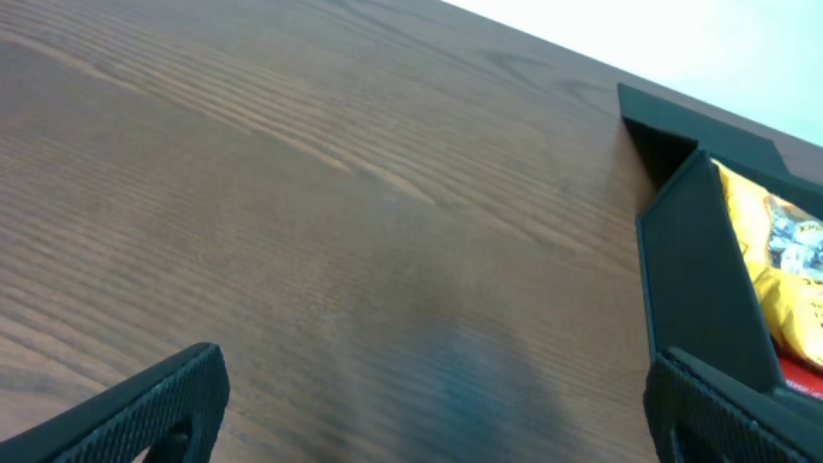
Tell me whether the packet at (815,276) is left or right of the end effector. Right.
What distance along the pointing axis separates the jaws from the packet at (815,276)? Approximately 0.127 m.
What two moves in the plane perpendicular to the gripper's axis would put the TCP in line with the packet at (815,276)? Right by 0.200 m / down by 0.064 m.
